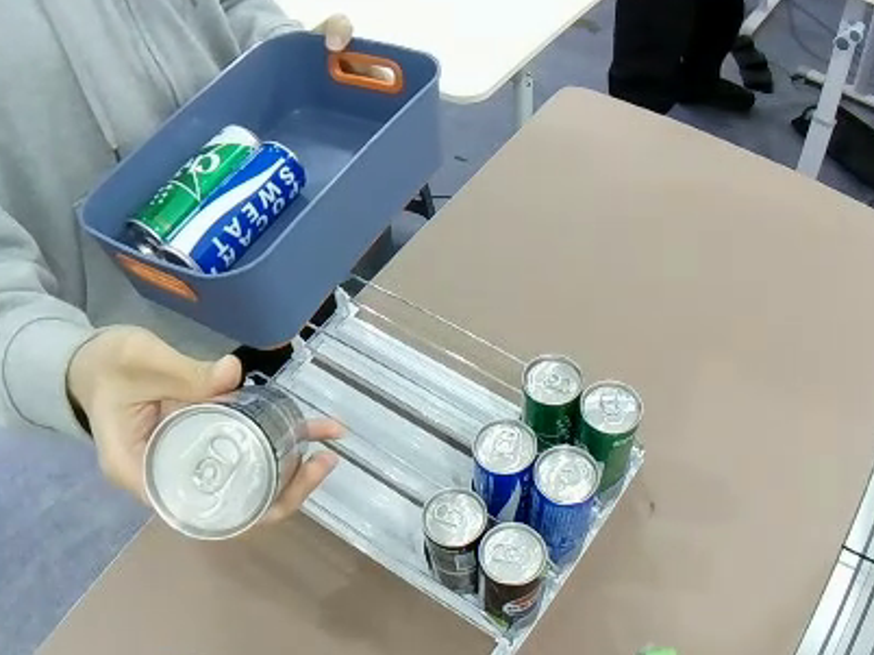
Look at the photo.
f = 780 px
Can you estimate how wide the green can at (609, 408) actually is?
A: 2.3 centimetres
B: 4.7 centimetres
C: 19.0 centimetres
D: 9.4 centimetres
B: 4.7 centimetres
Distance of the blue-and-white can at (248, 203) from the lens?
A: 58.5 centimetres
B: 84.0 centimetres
A: 58.5 centimetres
